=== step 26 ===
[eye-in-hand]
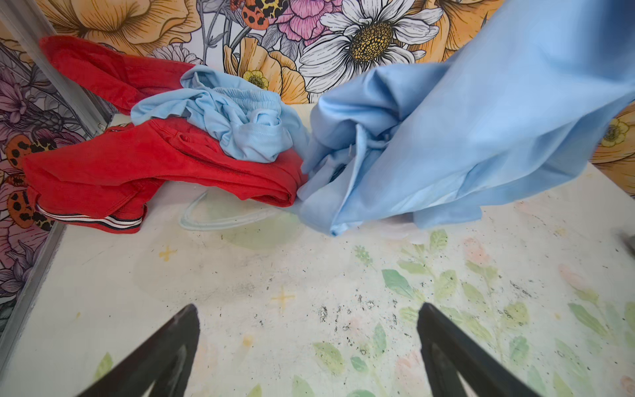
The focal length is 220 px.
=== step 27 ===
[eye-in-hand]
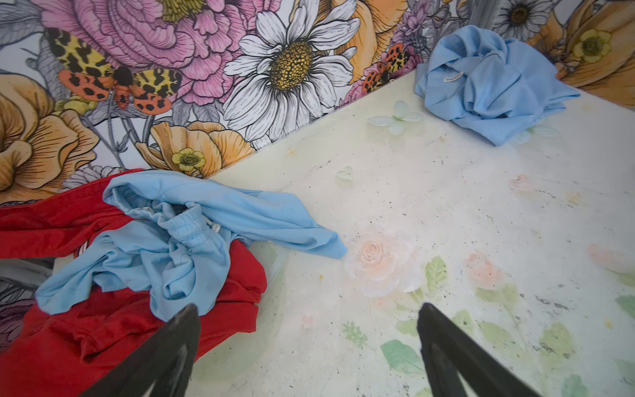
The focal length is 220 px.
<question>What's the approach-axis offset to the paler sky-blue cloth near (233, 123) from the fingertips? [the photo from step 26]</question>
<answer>26.8 centimeters</answer>
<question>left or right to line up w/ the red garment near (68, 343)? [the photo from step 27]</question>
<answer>Left</answer>
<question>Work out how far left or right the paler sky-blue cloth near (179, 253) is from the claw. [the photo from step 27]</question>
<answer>Left by 14.8 centimeters</answer>
